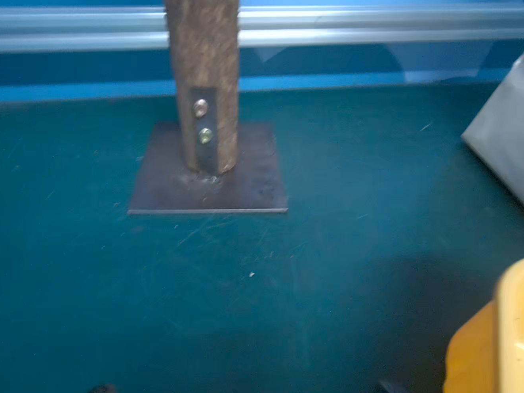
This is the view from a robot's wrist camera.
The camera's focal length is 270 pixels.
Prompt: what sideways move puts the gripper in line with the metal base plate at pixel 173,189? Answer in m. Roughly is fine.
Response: I'd say 0.07 m left.

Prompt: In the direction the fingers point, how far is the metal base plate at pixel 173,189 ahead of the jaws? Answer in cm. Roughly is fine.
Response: About 17 cm.

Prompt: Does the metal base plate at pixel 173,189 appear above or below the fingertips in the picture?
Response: The metal base plate at pixel 173,189 appears above the fingertips in the picture.

